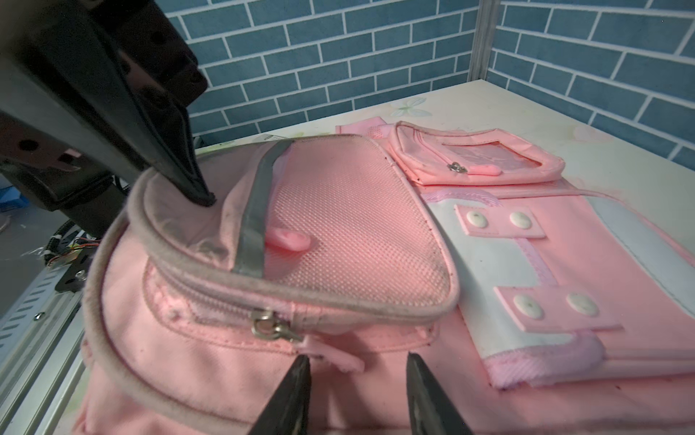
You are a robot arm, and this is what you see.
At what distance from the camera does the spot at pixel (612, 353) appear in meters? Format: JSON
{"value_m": 0.108}
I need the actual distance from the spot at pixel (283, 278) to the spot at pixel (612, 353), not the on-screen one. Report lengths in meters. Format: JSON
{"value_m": 0.147}
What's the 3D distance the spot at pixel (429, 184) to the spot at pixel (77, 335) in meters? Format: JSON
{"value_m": 0.390}
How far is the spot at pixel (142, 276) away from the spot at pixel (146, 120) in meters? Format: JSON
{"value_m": 0.063}
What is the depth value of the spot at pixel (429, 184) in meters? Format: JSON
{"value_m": 0.212}
